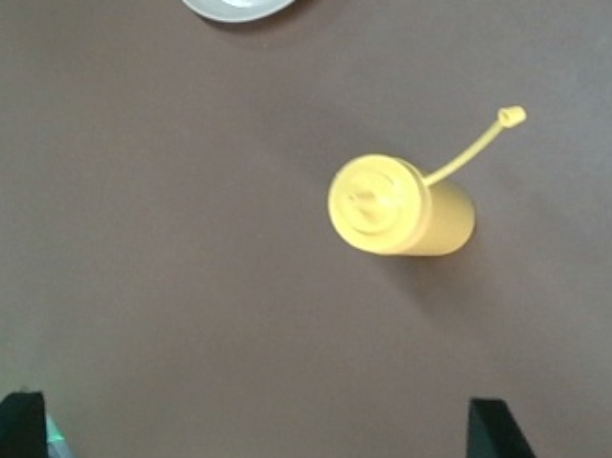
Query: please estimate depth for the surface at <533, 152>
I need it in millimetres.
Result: approx. 571 mm
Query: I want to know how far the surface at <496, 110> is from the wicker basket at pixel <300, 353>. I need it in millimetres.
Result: no wicker basket in view
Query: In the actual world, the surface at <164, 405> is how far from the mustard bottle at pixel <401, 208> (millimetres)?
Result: approx. 373 mm
